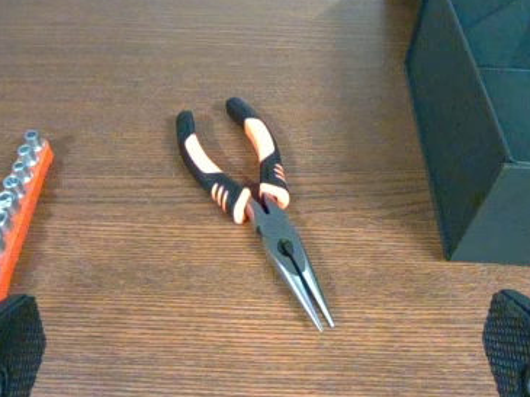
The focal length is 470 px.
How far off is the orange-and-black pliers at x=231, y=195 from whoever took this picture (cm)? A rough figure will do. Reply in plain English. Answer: In this image, the depth of the orange-and-black pliers at x=231, y=195 is roughly 26 cm.
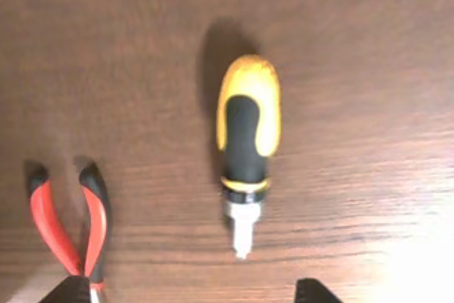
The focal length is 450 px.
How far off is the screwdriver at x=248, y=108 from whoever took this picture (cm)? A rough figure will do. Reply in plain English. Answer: In this image, the depth of the screwdriver at x=248, y=108 is roughly 21 cm.
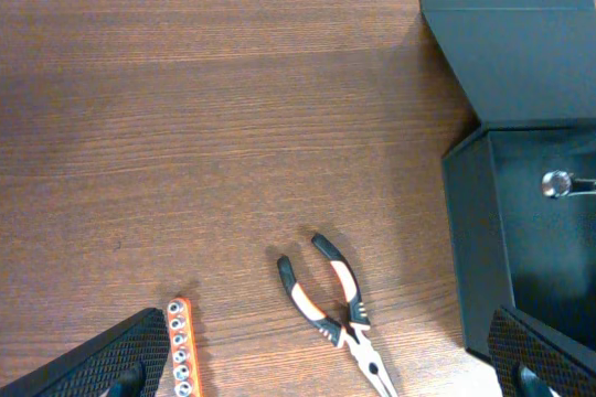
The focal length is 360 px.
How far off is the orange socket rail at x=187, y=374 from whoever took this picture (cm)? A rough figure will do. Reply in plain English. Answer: In this image, the depth of the orange socket rail at x=187, y=374 is roughly 29 cm.
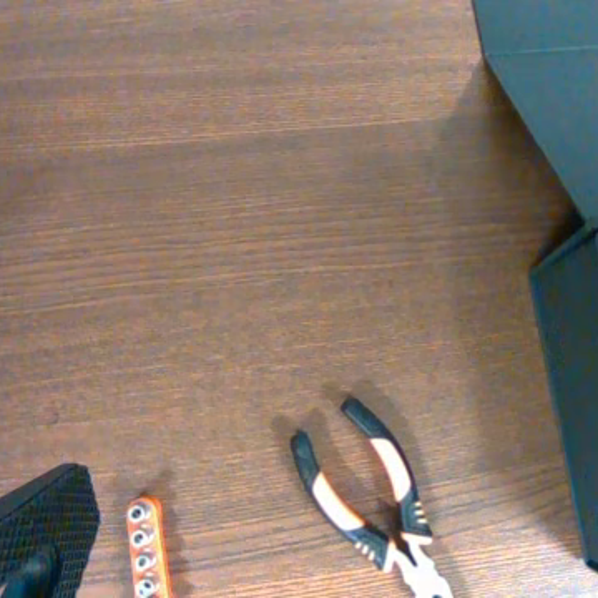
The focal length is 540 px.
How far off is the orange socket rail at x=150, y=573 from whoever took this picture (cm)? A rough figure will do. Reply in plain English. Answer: In this image, the depth of the orange socket rail at x=150, y=573 is roughly 29 cm.
